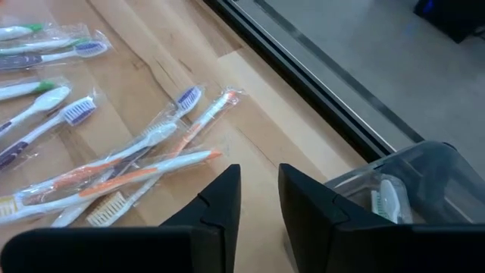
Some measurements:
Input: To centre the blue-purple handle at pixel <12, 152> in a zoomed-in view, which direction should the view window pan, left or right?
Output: Left.
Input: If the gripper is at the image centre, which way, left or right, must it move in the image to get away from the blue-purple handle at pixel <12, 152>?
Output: Right.
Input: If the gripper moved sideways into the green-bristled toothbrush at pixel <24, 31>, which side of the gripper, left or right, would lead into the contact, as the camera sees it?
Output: Left.
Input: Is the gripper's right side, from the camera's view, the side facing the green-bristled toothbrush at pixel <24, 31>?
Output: No.
